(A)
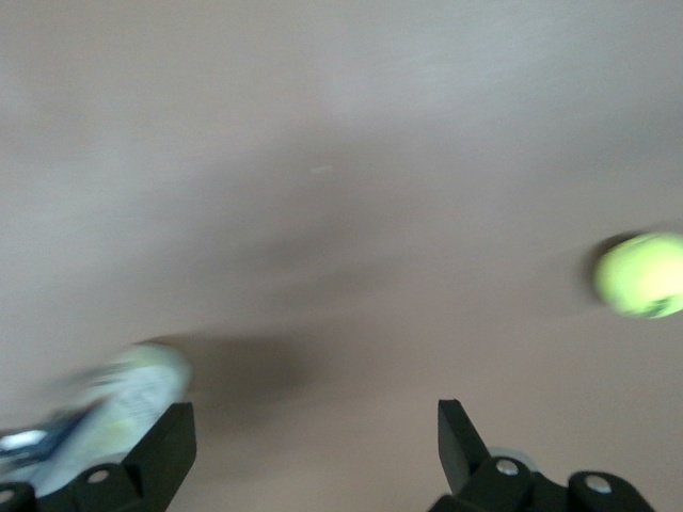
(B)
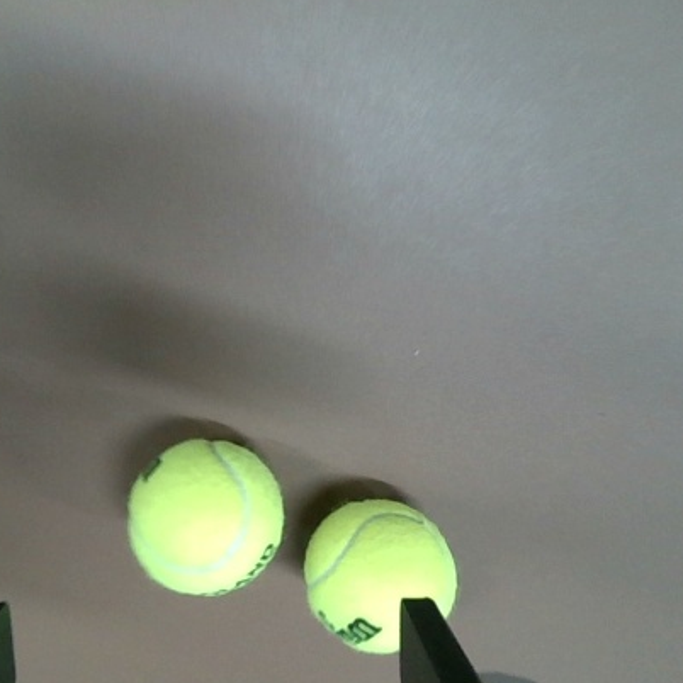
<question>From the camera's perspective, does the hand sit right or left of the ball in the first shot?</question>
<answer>left</answer>
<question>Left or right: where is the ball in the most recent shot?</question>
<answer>left</answer>
